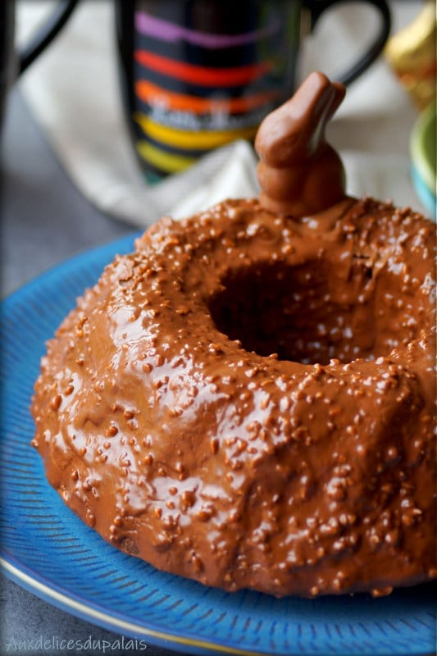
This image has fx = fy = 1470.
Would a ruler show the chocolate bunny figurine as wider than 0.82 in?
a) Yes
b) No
a
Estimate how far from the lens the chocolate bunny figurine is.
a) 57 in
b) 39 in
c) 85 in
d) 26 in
d
